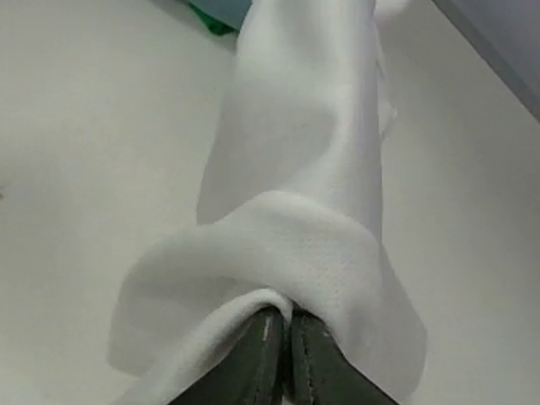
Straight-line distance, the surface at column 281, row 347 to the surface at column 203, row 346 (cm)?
~2.1 centimeters
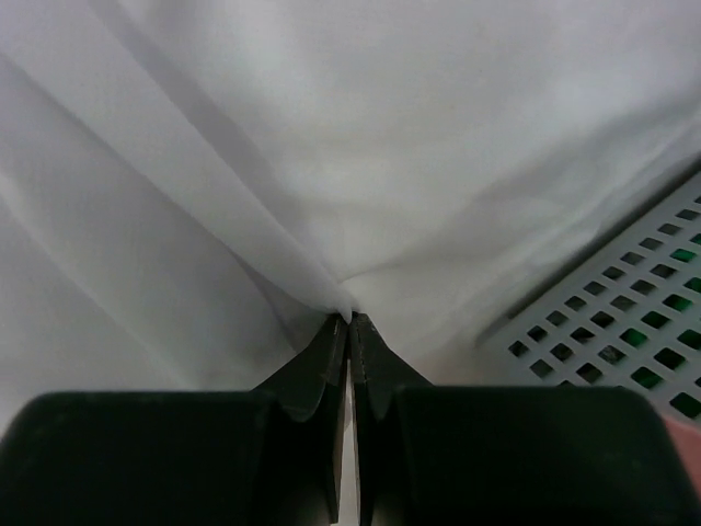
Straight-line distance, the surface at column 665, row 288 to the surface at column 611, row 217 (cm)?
~4.0 centimeters
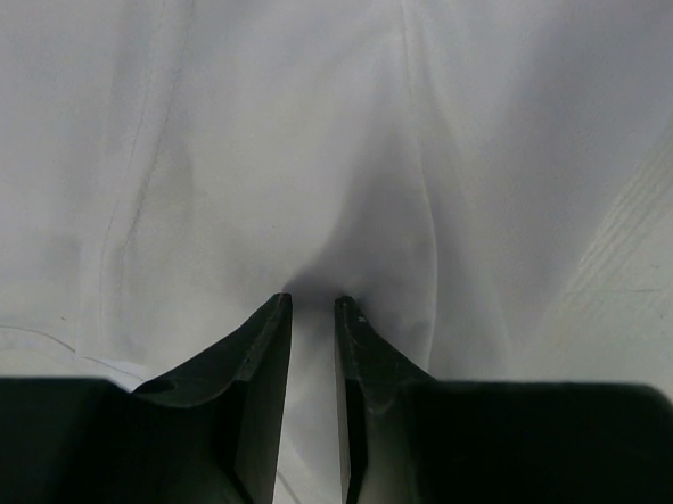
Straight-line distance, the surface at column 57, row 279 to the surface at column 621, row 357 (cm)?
~20.1 centimeters
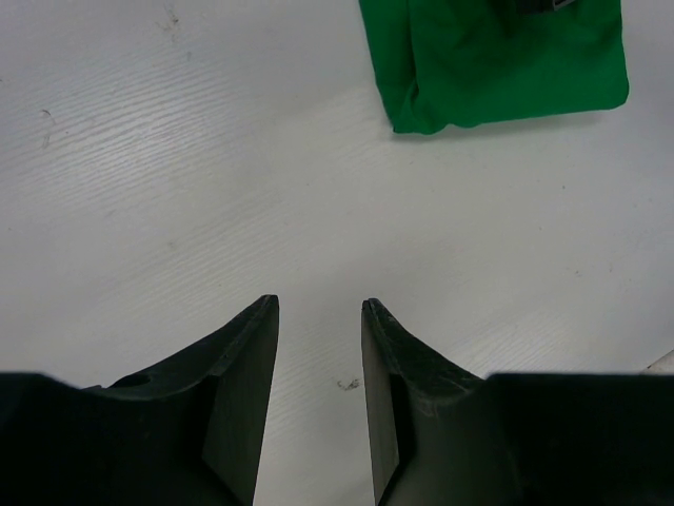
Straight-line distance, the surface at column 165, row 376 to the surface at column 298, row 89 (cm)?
~24.3 centimeters
